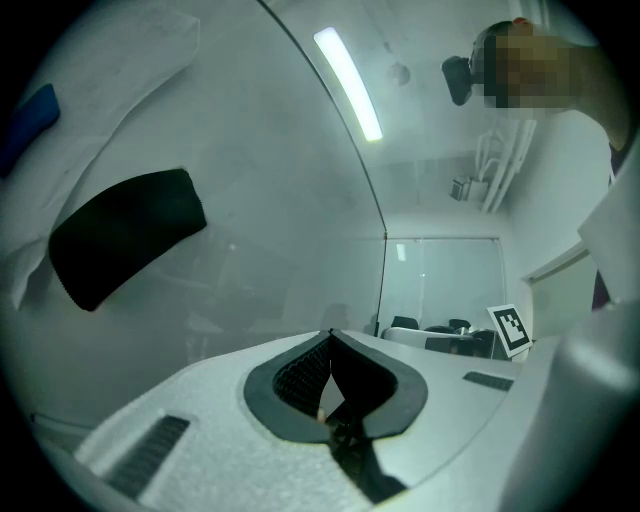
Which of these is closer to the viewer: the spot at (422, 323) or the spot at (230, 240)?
The spot at (230, 240)

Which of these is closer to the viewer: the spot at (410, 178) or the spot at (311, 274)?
The spot at (311, 274)

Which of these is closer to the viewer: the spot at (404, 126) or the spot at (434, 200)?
The spot at (404, 126)

